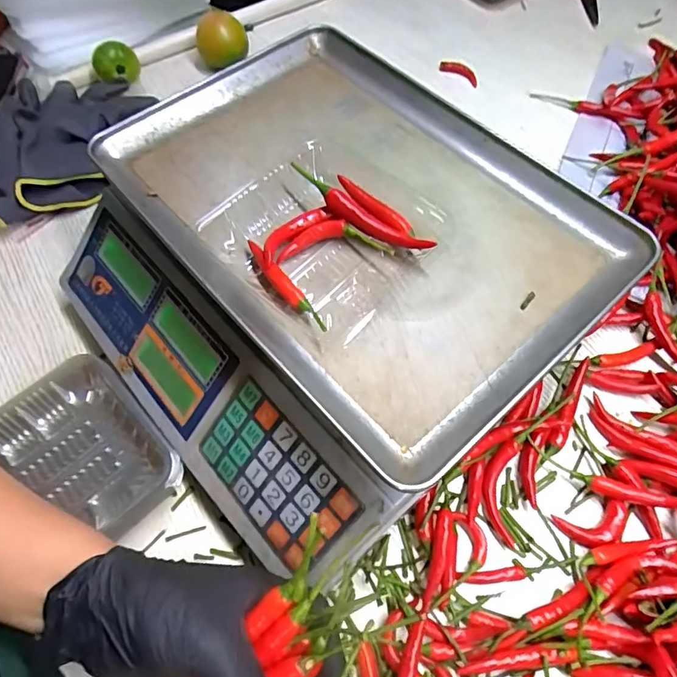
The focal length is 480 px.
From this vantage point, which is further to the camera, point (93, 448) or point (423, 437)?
point (93, 448)

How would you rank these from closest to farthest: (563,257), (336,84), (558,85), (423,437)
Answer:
(423,437)
(563,257)
(336,84)
(558,85)

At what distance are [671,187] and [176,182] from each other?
1.407 ft

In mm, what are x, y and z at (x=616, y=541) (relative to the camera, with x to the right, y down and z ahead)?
(189, 138, 325)

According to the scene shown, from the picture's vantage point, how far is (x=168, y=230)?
1.052 ft

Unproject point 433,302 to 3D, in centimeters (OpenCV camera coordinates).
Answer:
(5.8, -2.2, 29.3)

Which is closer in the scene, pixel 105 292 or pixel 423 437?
pixel 423 437

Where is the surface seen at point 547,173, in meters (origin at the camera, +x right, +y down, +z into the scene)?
(0.141, -0.111, 0.323)

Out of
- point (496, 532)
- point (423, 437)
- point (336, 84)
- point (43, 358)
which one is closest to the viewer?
point (423, 437)

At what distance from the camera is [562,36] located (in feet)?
1.91

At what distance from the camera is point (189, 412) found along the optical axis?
33.8 centimetres

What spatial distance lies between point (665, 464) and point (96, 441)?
415 millimetres

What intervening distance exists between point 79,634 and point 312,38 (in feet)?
1.40

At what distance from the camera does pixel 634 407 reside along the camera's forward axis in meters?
0.38

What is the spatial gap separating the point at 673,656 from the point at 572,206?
0.938ft

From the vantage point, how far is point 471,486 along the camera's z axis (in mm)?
343

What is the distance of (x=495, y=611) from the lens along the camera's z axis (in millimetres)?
312

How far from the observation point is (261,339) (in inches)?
11.06

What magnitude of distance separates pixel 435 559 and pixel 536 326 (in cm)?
16.5

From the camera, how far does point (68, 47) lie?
1.779ft

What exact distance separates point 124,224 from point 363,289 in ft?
0.72

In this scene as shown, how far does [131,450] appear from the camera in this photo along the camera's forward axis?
13.82 inches

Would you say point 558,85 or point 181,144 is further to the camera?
point 558,85
